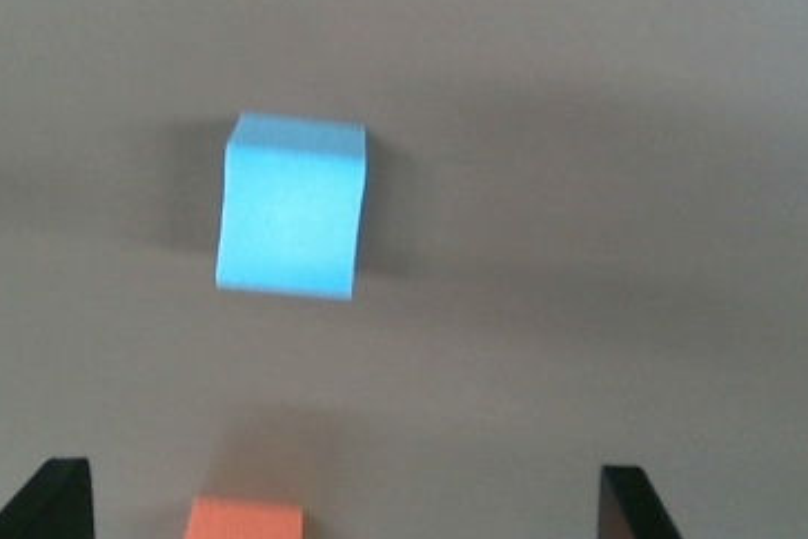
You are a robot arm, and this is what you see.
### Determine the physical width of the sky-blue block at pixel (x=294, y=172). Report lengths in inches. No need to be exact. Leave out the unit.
2

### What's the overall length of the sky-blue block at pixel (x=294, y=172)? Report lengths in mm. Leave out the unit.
82

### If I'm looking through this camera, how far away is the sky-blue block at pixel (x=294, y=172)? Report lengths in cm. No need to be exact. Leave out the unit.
36

